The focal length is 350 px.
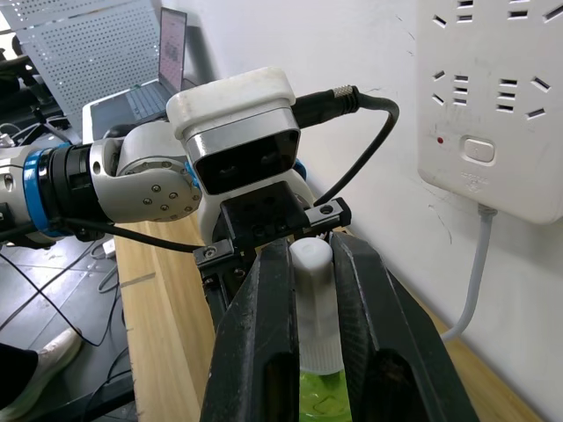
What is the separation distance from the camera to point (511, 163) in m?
0.177

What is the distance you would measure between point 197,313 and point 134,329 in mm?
75

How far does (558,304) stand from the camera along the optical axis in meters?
0.230

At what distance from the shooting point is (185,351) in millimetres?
359

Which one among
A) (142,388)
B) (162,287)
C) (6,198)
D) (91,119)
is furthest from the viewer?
(91,119)

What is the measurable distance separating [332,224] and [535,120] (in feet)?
0.353

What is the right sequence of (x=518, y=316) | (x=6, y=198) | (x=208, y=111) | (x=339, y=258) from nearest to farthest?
1. (x=339, y=258)
2. (x=208, y=111)
3. (x=6, y=198)
4. (x=518, y=316)

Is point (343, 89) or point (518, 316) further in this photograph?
point (518, 316)

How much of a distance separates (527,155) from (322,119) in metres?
0.104

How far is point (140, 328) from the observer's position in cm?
39.1

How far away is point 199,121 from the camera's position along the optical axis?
0.435ft

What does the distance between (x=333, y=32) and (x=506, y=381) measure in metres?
0.369

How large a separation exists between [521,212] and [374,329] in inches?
6.60

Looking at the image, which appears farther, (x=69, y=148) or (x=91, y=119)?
(x=91, y=119)

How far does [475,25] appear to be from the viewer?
0.159 metres

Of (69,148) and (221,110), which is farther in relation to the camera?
(69,148)

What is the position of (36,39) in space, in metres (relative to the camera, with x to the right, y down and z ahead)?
(-0.886, -0.631, 1.209)

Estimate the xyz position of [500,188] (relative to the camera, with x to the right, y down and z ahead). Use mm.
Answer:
(122, -14, 189)

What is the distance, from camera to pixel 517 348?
0.281m

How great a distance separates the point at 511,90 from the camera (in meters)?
0.160

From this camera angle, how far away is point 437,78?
19.0 centimetres

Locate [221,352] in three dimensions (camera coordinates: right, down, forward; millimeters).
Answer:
(-11, 25, 62)

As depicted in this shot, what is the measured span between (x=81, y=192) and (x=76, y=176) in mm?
11
